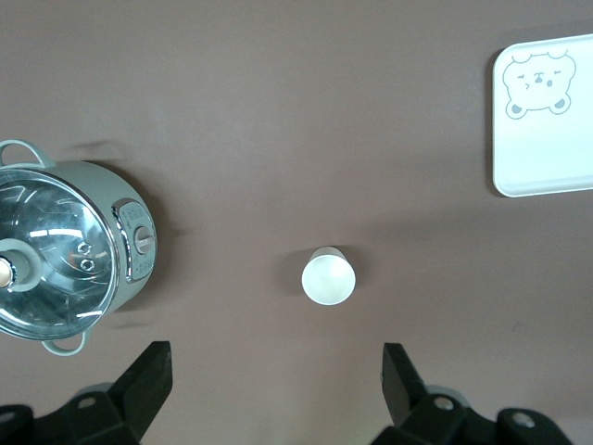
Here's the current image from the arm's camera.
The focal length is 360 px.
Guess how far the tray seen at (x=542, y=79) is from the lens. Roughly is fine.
52 centimetres or so.
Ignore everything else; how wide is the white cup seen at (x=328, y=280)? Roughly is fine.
8 centimetres, roughly.
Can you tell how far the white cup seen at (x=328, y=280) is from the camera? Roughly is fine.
Somewhere near 51 centimetres.
